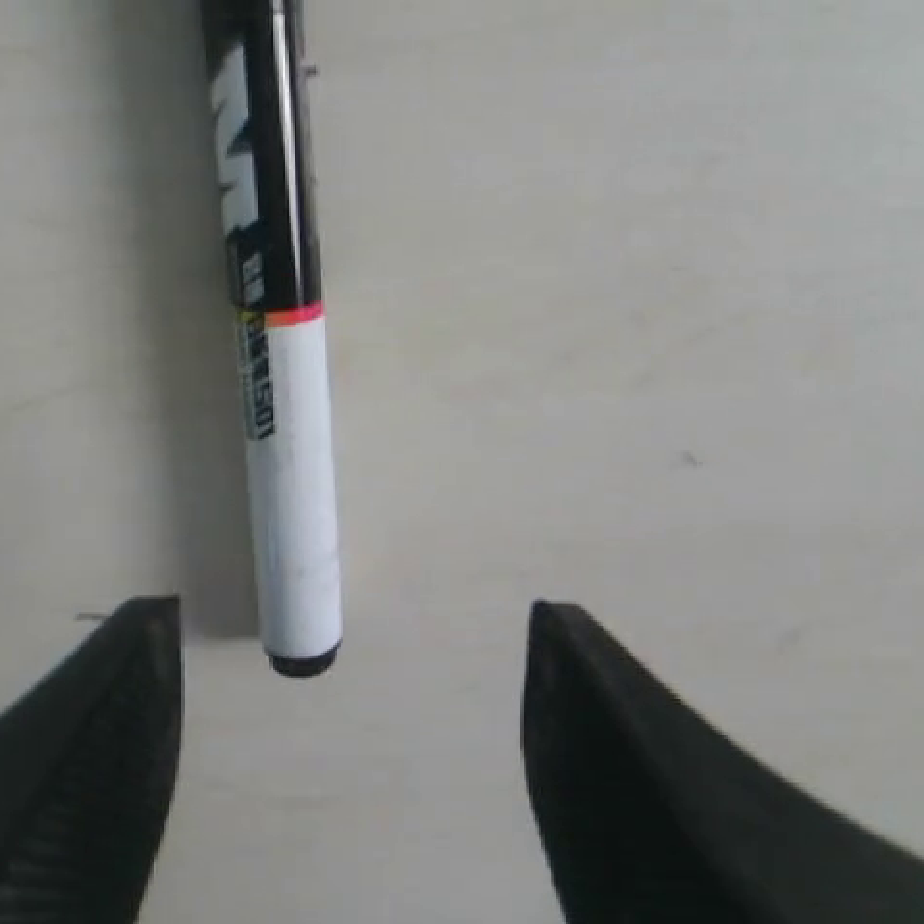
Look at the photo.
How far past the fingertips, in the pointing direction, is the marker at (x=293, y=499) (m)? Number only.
0.042
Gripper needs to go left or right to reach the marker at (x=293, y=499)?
left
